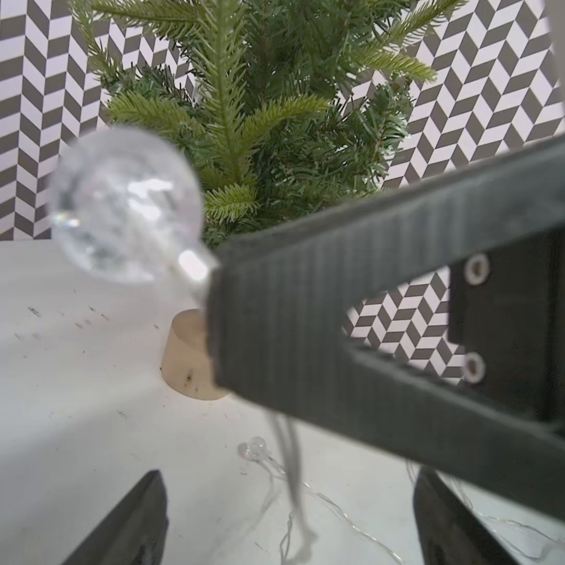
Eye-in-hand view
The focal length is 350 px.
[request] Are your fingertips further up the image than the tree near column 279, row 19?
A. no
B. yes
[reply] A. no
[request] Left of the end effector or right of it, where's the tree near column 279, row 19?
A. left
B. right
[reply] B. right
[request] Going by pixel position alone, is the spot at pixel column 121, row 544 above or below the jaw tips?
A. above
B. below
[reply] B. below
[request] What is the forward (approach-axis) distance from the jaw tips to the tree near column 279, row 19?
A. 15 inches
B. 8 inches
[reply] B. 8 inches
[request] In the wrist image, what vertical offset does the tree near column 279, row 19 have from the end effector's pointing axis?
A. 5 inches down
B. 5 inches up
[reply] B. 5 inches up
